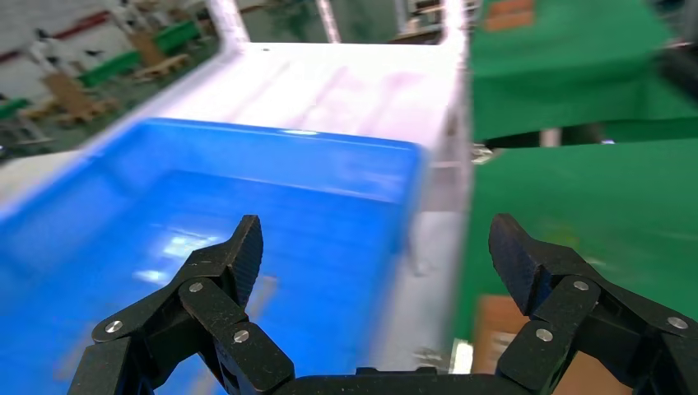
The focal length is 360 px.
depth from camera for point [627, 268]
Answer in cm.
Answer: 54.6 centimetres.
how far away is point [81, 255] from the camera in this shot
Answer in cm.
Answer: 36.9 centimetres.
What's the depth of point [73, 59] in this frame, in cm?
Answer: 375.3 centimetres.
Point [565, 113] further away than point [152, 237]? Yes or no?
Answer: Yes.
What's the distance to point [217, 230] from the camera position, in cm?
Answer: 37.8 centimetres.
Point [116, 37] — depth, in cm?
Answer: 398.9 centimetres.
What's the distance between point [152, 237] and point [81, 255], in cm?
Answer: 7.1 centimetres.
